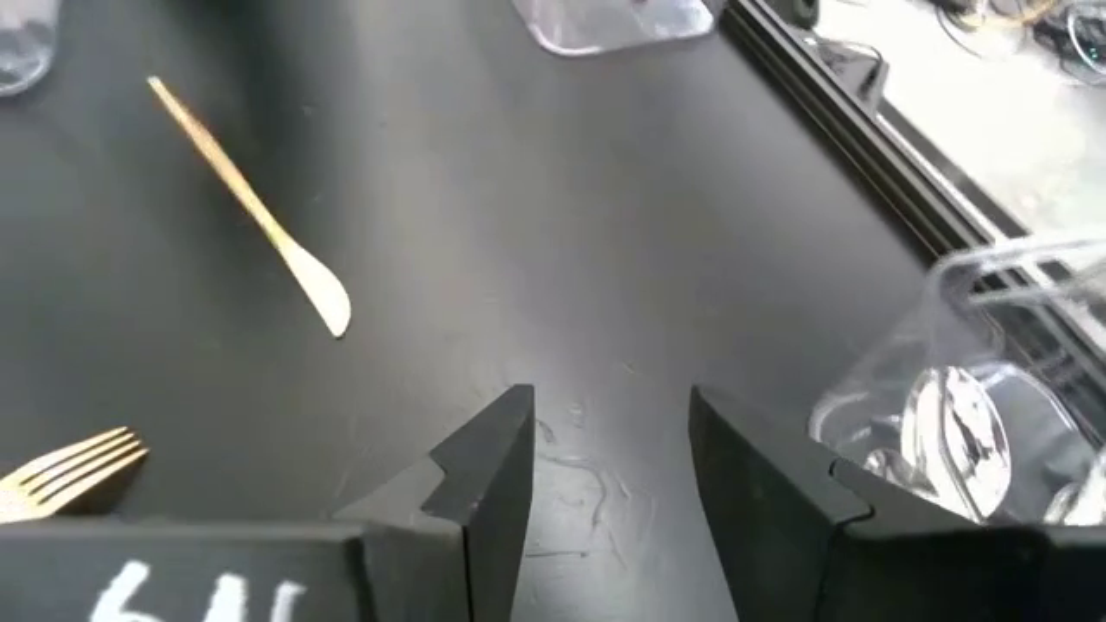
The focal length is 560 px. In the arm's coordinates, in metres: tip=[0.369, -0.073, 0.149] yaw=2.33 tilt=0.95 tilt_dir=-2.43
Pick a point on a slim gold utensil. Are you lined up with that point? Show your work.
Slim gold utensil: at (324, 291)
Going straight down, the gripper lands at: (562, 552)
Gap right in the picture ≈ -0.122 m
Gap up in the picture ≈ 0.120 m
Picture right, in the arm's axes = (cos(yaw), sin(yaw)) = (cos(2.33), sin(2.33)) = (-0.688, 0.725)
Picture up, in the arm's axes = (-sin(yaw), cos(yaw)) = (-0.725, -0.688)
Move = gap right × picture right + gap up × picture up = -0.122 × (-0.688, 0.725) + 0.120 × (-0.725, -0.688) = (-0.003, -0.171) m
Target = tip + move = (0.369, -0.073) + (-0.003, -0.171) = (0.366, -0.244) m
Length of the move = √((-0.003)² + (-0.171)²) = 0.171 m
Lined up (within 0.02 m)? 0.171 ≥ 0.02, so no
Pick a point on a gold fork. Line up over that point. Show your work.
Gold fork: at (63, 474)
Going straight down, the gripper lands at: (562, 552)
Gap right in the picture ≈ -0.203 m
Gap up in the picture ≈ 0.023 m
Picture right, in the arm's axes = (cos(yaw), sin(yaw)) = (cos(2.33), sin(2.33)) = (-0.688, 0.725)
Picture up, in the arm's axes = (-sin(yaw), cos(yaw)) = (-0.725, -0.688)
Move = gap right × picture right + gap up × picture up = -0.203 × (-0.688, 0.725) + 0.023 × (-0.725, -0.688) = (0.123, -0.163) m
Target = tip + move = (0.369, -0.073) + (0.123, -0.163) = (0.492, -0.236) m
Length of the move = √(0.123² + (-0.163)²) = 0.204 m
Lined up already (within 0.02 m)? 0.204 ≥ 0.02, so no
